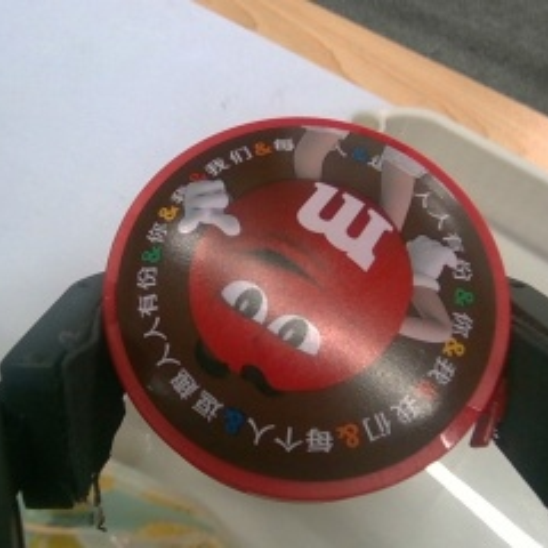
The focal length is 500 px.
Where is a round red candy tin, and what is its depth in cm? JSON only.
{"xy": [309, 288], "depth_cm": 6.5}
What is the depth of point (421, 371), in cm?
6.1
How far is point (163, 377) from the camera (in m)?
0.062
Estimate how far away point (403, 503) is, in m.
0.182
